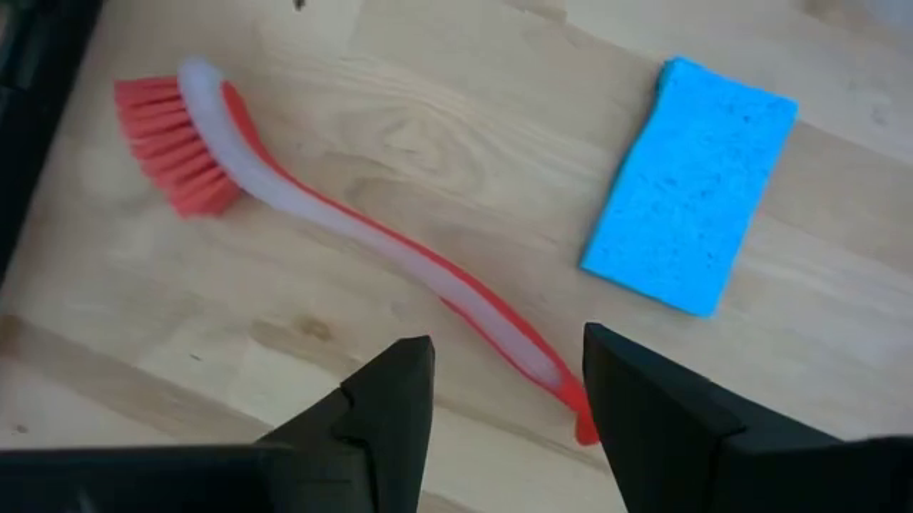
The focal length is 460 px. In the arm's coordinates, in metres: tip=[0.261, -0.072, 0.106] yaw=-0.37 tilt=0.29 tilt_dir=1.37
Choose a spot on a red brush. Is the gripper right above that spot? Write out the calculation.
Red brush: at (347, 223)
Where the gripper would land: (494, 288)
Error right in the image ≈ -0.069 m
Error up in the image ≈ 0.030 m
Image right, in the arm's axes = (cos(yaw), sin(yaw)) = (cos(-0.37), sin(-0.37)) = (0.932, -0.362)
Image up, in the arm's axes = (-sin(yaw), cos(yaw)) = (0.362, 0.932)
Move = error right · image right + error up · image up = -0.069 · (0.932, -0.362) + 0.030 · (0.362, 0.932) = (-0.053, 0.053) m
New position = tip + move = (0.261, -0.072) + (-0.053, 0.053) = (0.208, -0.019) m
Distance to move = √((-0.053)² + 0.053²) = 0.075 m
Lined up (within 0.02 m)? 0.075 ≥ 0.02, so no
